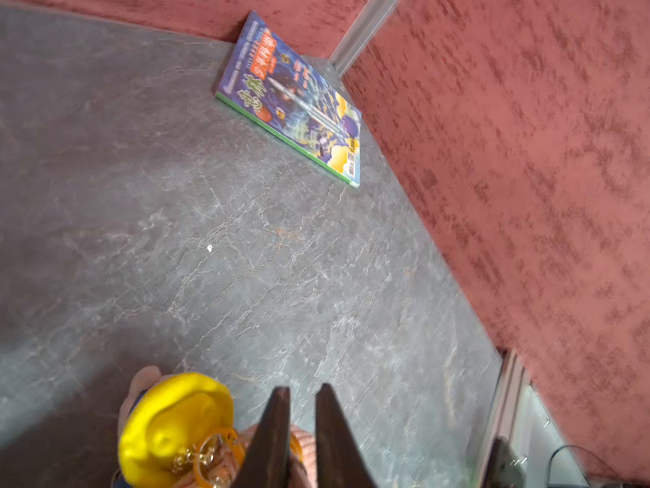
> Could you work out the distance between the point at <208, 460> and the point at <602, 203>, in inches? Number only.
25.1
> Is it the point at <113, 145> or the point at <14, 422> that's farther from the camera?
point at <113, 145>
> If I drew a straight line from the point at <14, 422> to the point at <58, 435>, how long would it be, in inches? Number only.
1.0
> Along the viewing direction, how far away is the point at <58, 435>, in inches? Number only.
6.5
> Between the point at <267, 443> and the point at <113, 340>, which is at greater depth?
point at <113, 340>
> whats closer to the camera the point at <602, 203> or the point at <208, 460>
point at <208, 460>
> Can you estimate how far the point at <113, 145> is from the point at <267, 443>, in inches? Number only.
11.9
